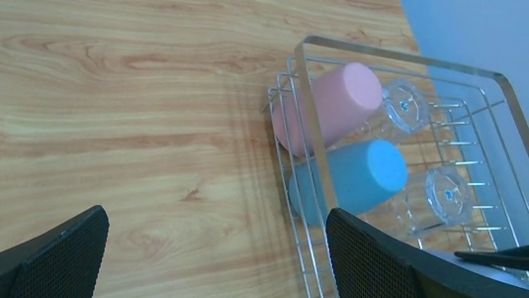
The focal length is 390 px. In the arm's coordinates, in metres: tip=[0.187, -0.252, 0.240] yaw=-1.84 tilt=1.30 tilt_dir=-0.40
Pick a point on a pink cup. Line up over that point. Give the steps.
Pink cup: at (347, 94)
Going straight down, the gripper lands at: (102, 285)
Error right in the image ≈ 0.181 m
Error up in the image ≈ 0.170 m
Image right, in the arm's axes = (cos(yaw), sin(yaw)) = (cos(-1.84), sin(-1.84)) = (-0.266, -0.964)
Image up, in the arm's axes = (-sin(yaw), cos(yaw)) = (0.964, -0.266)
Move = error right × image right + error up × image up = 0.181 × (-0.266, -0.964) + 0.170 × (0.964, -0.266) = (0.116, -0.220) m
New position = tip + move = (0.187, -0.252) + (0.116, -0.220) = (0.303, -0.472) m
Length of the move = √(0.116² + (-0.220)²) = 0.249 m
Lined up to begin with (within 0.02 m)? 0.249 ≥ 0.02, so no
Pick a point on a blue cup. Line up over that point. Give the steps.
Blue cup: at (369, 171)
Going straight down, the gripper lands at: (102, 285)
Error right in the image ≈ 0.200 m
Error up in the image ≈ 0.097 m
Image right, in the arm's axes = (cos(yaw), sin(yaw)) = (cos(-1.84), sin(-1.84)) = (-0.266, -0.964)
Image up, in the arm's axes = (-sin(yaw), cos(yaw)) = (0.964, -0.266)
Move = error right × image right + error up × image up = 0.200 × (-0.266, -0.964) + 0.097 × (0.964, -0.266) = (0.040, -0.219) m
New position = tip + move = (0.187, -0.252) + (0.040, -0.219) = (0.227, -0.471) m
Length of the move = √(0.040² + (-0.219)²) = 0.223 m
Lined up to begin with (within 0.02 m)? 0.223 ≥ 0.02, so no
